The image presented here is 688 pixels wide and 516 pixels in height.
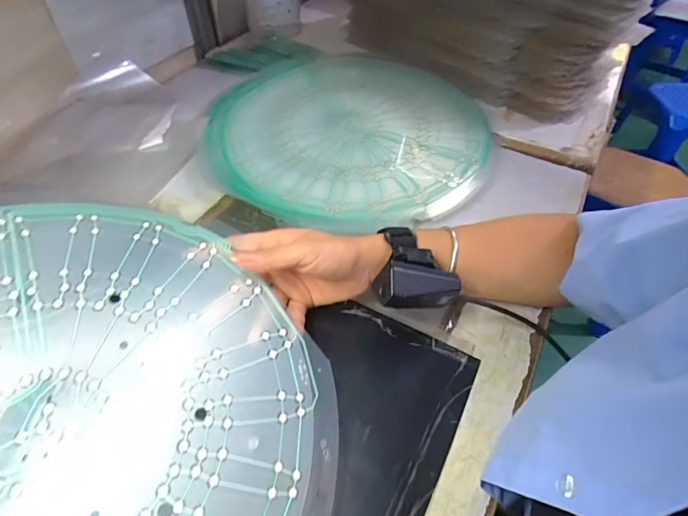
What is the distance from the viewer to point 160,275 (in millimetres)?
338

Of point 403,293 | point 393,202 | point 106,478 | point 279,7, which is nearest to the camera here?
point 106,478

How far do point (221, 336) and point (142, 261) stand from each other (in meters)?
0.092

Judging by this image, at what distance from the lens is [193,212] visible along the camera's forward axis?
48.8cm

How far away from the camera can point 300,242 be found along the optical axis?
0.339 m

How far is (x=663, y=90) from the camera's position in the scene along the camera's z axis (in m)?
1.487

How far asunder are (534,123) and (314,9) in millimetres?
591

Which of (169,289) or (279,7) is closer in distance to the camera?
(169,289)

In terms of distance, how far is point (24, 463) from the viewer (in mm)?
253

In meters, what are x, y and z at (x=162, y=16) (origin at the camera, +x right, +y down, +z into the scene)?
(-0.275, -0.367, 0.640)

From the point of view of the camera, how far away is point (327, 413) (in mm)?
310

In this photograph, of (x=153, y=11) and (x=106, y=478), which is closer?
(x=106, y=478)

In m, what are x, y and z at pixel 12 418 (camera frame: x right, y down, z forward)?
(-0.208, 0.101, 0.265)

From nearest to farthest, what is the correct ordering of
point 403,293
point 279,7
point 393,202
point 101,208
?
point 403,293, point 101,208, point 393,202, point 279,7

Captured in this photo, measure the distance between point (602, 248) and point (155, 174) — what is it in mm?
486

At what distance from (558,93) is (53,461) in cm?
66.3

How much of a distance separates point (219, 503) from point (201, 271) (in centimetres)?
16.8

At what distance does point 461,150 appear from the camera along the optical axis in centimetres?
52.7

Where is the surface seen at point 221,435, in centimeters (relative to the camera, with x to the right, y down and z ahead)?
(-8.4, 12.1, 28.7)

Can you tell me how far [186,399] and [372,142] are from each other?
39.0 centimetres

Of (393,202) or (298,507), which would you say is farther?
(393,202)

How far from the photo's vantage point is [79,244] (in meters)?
0.335

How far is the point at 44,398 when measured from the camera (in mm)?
275
